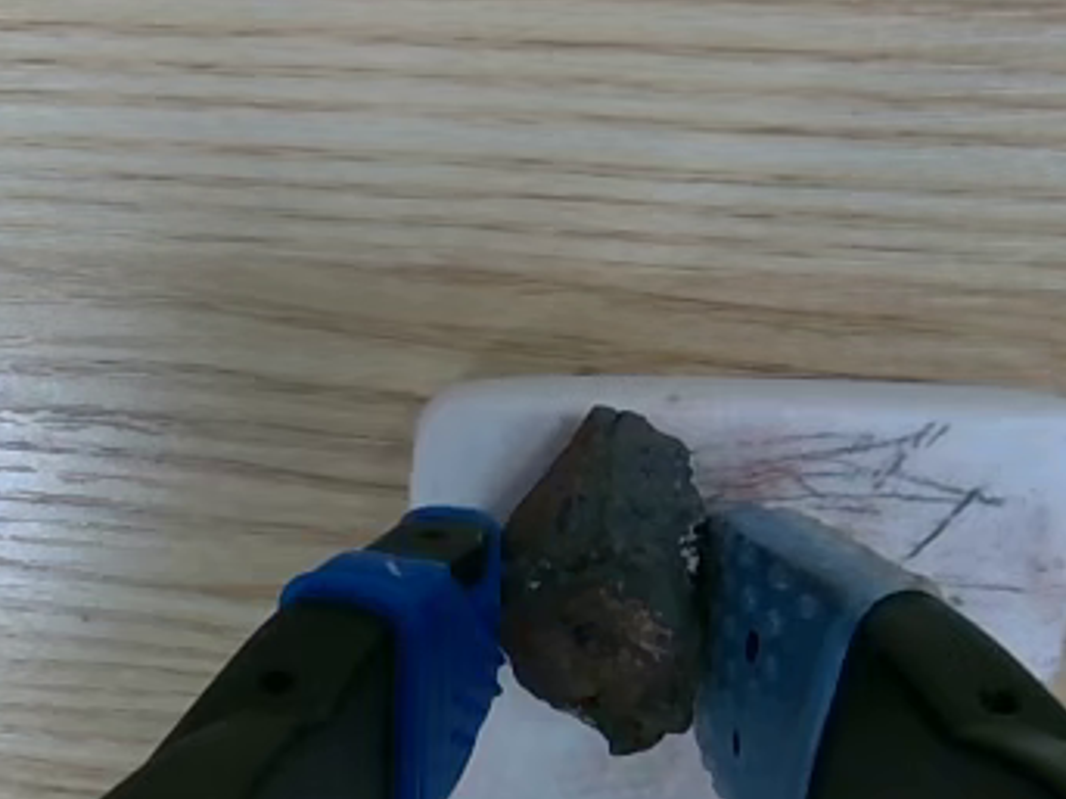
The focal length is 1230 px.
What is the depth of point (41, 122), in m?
0.119
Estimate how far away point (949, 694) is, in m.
0.094
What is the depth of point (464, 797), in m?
0.131
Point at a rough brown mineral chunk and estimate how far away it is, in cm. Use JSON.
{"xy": [598, 629], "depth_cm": 12.7}
